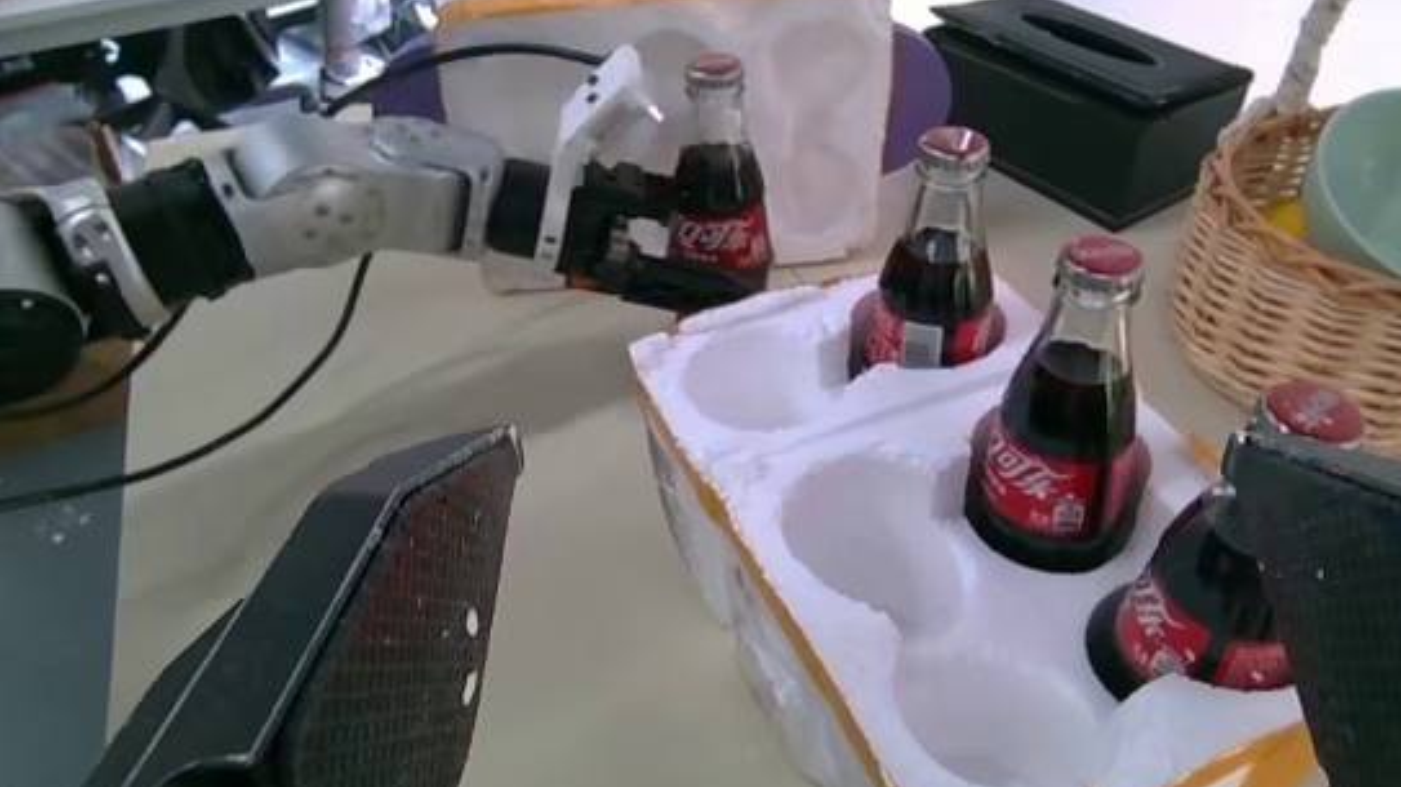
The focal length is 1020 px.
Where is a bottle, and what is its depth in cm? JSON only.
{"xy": [1059, 463], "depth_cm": 34.7}
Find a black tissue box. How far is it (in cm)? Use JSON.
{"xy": [1097, 114], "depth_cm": 67.5}
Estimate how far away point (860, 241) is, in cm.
66.4
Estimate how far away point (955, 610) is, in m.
0.361
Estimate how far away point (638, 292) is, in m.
0.505
